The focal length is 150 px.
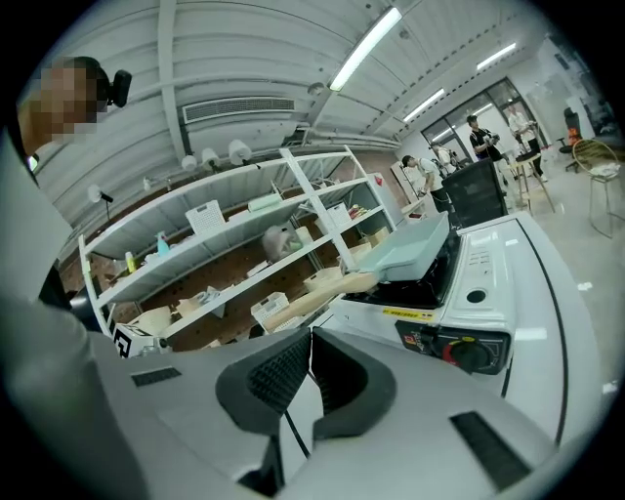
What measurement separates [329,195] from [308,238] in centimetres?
64.9

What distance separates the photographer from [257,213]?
1023 mm

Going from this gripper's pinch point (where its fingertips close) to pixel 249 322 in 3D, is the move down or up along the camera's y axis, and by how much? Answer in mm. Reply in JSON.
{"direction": "down", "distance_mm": 673}

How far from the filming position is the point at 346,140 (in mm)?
2367

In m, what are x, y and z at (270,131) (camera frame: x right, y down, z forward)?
(-0.540, -1.519, 1.486)

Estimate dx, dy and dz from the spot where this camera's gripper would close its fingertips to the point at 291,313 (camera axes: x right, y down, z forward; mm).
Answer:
(-21, 22, 69)

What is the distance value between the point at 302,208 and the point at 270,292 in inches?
37.61

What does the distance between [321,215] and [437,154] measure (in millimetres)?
4392

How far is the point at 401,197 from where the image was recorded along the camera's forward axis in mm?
3337

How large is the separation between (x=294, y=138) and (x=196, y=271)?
2151mm

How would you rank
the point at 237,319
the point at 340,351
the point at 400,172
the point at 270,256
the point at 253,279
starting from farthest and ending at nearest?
the point at 400,172 → the point at 237,319 → the point at 270,256 → the point at 253,279 → the point at 340,351

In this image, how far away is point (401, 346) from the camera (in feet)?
0.60

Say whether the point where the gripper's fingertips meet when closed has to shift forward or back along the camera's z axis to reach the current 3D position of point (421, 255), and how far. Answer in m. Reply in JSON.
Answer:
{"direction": "forward", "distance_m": 0.067}

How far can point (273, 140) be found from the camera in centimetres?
166.5

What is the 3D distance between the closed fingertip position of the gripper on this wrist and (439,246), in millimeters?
243

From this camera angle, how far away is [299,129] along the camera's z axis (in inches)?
66.54

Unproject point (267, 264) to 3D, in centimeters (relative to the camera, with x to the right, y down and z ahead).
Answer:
(-33.9, 7.6, 104.6)

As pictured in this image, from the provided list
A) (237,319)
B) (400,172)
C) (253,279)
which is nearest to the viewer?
(253,279)

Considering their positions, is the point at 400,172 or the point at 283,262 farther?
the point at 400,172

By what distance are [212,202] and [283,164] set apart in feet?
2.42

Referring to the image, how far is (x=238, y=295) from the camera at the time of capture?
1.42 m

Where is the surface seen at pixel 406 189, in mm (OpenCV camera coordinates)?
(2380, -1637, 3253)

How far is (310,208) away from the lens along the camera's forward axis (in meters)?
1.35

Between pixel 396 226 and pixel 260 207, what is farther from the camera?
pixel 396 226

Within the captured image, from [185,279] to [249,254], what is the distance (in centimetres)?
72.9

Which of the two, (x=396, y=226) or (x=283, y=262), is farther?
(x=396, y=226)

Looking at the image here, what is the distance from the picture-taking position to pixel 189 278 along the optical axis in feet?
4.03
